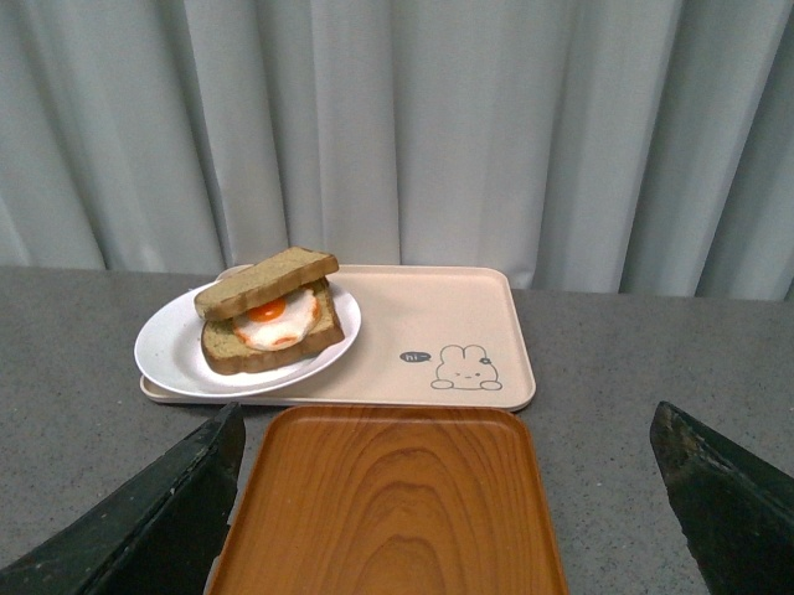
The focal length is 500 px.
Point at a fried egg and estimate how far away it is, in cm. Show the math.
Position in the image: (279, 322)
Edge pixels: (240, 340), (318, 307)
Apparent size = √((318 - 240)² + (340 - 307)²) = 85 px
Actual size ≈ 8.2 cm
Depth = focal length · actual size / apparent size = 500 · 8.2 / 85 = 48.2 cm
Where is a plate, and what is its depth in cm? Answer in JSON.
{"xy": [169, 358], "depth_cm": 49.1}
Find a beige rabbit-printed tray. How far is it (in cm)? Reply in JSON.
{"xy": [439, 341], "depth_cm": 54.0}
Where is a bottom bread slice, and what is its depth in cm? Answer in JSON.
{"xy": [227, 353], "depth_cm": 47.5}
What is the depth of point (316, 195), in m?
0.62
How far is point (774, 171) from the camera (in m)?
0.55
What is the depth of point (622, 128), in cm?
53.5
